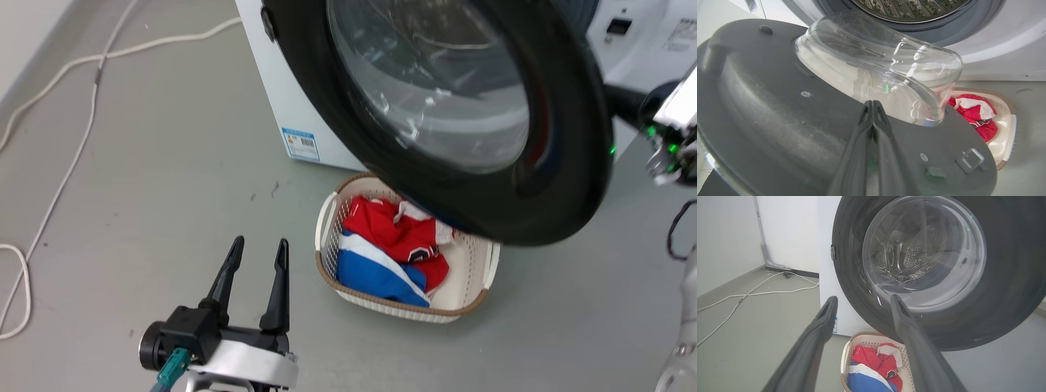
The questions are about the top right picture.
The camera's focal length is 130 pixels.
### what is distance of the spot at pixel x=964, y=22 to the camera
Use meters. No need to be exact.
0.26 m.

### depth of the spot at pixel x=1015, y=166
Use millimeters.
400 mm.

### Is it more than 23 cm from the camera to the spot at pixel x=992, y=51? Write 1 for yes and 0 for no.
1

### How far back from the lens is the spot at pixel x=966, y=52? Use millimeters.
342 mm.

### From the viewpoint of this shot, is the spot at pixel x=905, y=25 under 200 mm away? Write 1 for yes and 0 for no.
0

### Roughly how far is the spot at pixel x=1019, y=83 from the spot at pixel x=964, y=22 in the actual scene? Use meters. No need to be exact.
0.37 m.

